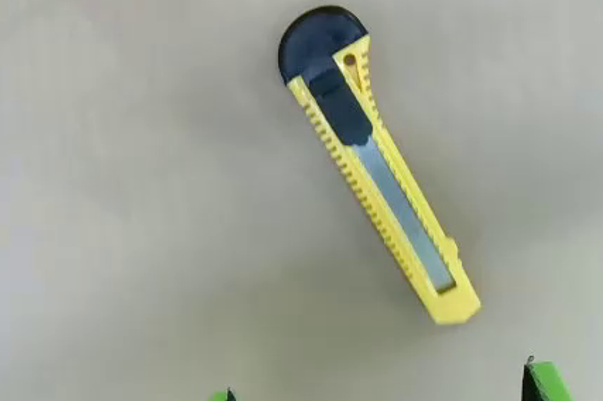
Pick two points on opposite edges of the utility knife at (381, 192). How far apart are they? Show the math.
Actual size: about 14.3 cm
Edge pixels: (306, 11), (436, 323)
Apparent size = sqrt((436 - 306)^2 + (323 - 11)^2) = 338 px
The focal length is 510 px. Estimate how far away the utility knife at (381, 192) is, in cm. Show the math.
Depth = focal length * actual size / apparent size = 510 * 14.3 / 338 = 21.6 cm
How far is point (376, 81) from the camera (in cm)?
20.1
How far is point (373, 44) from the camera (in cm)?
19.6
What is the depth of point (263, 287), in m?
0.228
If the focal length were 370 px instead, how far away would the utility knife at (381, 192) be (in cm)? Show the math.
Depth = focal length * actual size / apparent size = 370 * 14.3 / 338 = 15.7 cm
